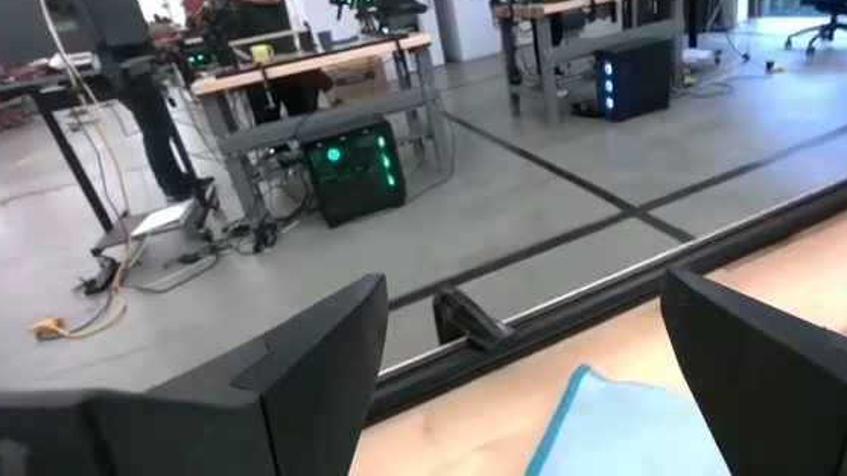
I need to move sideways to line up with the blue cloth at [628, 429], and the move is 0.076 metres to the right.
The approach depth from the fingertips to the blue cloth at [628, 429] is about 0.121 metres.
In the wrist camera image, the vertical offset of the blue cloth at [628, 429] from the gripper's pointing line is 0.158 metres down.
